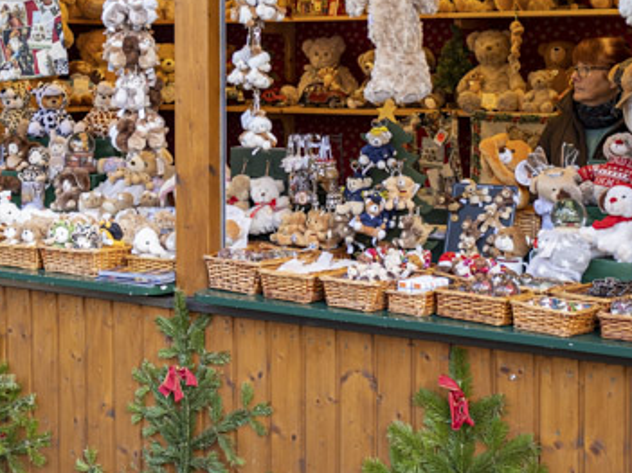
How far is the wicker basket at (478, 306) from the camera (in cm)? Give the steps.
Opposite edges: (436, 303), (510, 312)
True size ≈ 22.8 cm
Apparent size = √((510 − 436)² + (312 − 303)²) = 75 px
Focal length ≈ 1210 px
Depth = focal length × true size / apparent size = 1210 × 22.8 / 75 = 367.8 cm
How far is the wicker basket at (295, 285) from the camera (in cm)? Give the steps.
Opposite edges: (260, 278), (323, 287)
True size ≈ 20.9 cm
Apparent size = √((323 − 260)² + (287 − 278)²) = 64 px
Depth = focal length × true size / apparent size = 1210 × 20.9 / 64 = 395.1 cm
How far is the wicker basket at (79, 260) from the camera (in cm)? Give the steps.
Opposite edges: (42, 260), (128, 257)
True size ≈ 32.8 cm
Apparent size = √((128 − 42)² + (260 − 257)²) = 86 px
Depth = focal length × true size / apparent size = 1210 × 32.8 / 86 = 461.5 cm
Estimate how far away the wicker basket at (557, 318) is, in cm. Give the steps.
Opposite edges: (510, 302), (604, 305)
True size ≈ 27.4 cm
Apparent size = √((604 − 510)² + (305 − 302)²) = 94 px
Depth = focal length × true size / apparent size = 1210 × 27.4 / 94 = 352.7 cm
